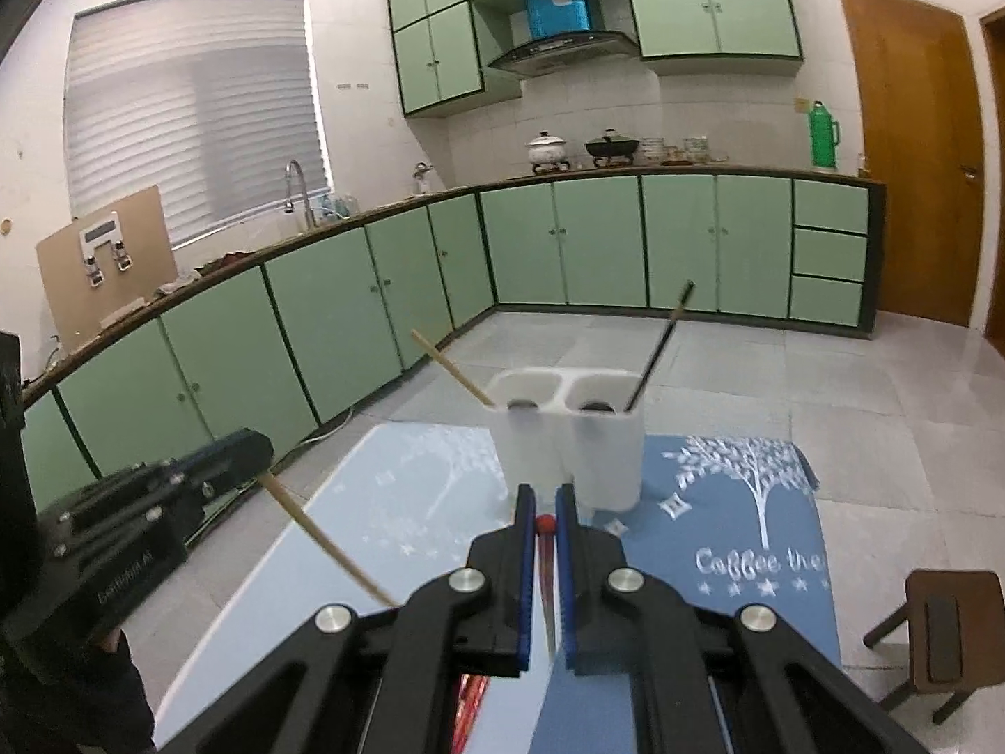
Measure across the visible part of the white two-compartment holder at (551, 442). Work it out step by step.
Real span ≈ 14.0 cm
Opposite edges: (493, 437), (643, 441)
Apparent span = √((643 − 493)² + (441 − 437)²) = 150 px
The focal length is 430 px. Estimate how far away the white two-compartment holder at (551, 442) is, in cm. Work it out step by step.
Depth = focal length × real span / apparent span = 430 × 14.0 / 150 = 40.1 cm
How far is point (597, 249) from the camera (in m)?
2.115
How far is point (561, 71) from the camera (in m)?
2.095
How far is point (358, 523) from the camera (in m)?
0.439
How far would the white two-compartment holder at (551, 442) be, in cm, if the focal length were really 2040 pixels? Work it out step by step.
Depth = focal length × real span / apparent span = 2040 × 14.0 / 150 = 190.4 cm
